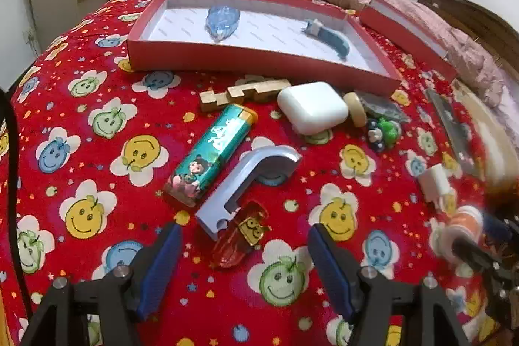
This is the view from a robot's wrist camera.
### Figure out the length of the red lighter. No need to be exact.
~4 cm

